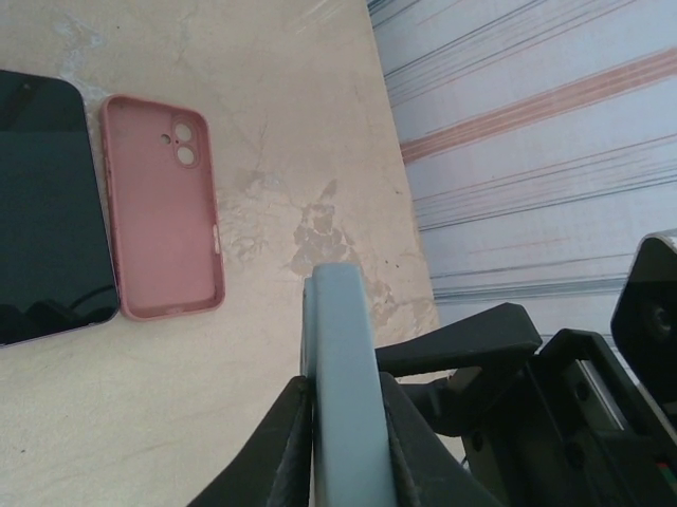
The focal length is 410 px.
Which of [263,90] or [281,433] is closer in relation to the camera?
[281,433]

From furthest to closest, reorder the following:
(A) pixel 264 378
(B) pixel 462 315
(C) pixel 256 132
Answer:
(B) pixel 462 315 > (C) pixel 256 132 > (A) pixel 264 378

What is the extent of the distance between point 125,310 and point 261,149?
181 mm

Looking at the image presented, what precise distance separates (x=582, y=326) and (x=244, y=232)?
1.440 ft

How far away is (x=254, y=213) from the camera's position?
350 mm

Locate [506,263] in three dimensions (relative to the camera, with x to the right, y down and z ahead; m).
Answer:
(0.234, 0.017, 0.559)

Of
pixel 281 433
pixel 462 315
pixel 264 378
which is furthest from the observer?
pixel 462 315

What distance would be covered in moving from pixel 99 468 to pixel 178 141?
22.0cm

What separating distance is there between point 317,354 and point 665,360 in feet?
0.270

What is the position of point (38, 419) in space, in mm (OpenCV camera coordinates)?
(-159, 91, 220)

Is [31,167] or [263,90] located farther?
[263,90]

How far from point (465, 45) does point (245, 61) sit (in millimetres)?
317

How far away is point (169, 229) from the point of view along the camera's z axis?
0.953 ft

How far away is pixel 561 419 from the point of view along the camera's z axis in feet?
0.449

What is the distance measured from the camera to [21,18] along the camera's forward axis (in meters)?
0.240

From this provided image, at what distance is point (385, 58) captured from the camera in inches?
23.85

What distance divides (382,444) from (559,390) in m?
0.107

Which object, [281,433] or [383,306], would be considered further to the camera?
[383,306]

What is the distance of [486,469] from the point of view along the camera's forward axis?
16.1 cm

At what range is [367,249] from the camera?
0.462 metres

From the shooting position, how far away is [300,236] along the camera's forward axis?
38.8 cm

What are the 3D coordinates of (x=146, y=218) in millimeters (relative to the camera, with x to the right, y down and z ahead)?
(-128, -22, 279)

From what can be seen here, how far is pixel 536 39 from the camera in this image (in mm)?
484
